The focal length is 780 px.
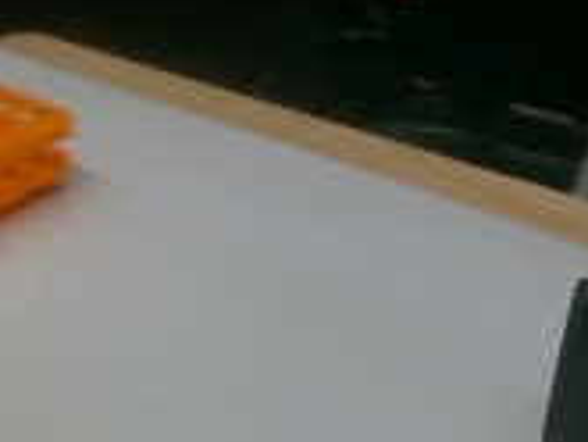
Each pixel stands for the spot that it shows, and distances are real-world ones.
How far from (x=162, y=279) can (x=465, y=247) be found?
6.49 inches

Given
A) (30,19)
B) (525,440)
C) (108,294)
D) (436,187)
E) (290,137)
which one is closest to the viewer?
(525,440)

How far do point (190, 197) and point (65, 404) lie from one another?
0.598 ft

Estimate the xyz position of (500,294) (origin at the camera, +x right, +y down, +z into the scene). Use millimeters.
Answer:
(97, 36, 405)

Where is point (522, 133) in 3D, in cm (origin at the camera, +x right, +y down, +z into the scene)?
(56.4, -22.0, 217.6)

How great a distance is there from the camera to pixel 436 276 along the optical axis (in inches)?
16.19

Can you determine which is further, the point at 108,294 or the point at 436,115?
the point at 436,115

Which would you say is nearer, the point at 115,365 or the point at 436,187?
the point at 115,365

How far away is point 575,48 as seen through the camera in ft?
6.58

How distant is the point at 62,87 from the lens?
582 millimetres

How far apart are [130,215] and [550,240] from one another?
0.23 metres

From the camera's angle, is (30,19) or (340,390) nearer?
(340,390)

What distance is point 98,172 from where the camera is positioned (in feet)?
1.53

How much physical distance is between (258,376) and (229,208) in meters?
0.14

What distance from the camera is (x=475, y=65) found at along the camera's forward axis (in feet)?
6.28

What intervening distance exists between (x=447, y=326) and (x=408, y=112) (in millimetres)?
1901

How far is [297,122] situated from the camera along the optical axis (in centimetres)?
61.4

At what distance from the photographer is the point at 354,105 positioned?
2.07m

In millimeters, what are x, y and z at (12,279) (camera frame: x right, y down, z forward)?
(-138, 28, 363)

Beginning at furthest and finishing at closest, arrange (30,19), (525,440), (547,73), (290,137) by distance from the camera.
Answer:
1. (547,73)
2. (30,19)
3. (290,137)
4. (525,440)

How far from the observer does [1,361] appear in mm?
312

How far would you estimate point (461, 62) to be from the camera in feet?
6.50

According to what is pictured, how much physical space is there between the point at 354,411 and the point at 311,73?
1.48 meters
